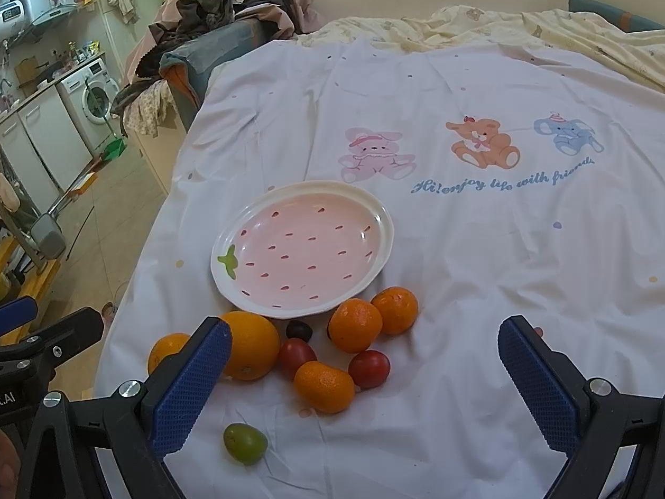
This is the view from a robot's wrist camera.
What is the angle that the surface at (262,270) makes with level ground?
About 10°.
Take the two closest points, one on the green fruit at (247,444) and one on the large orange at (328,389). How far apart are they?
About 4cm.
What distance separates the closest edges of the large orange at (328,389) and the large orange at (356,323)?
About 2cm.
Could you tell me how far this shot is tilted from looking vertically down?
About 44°.
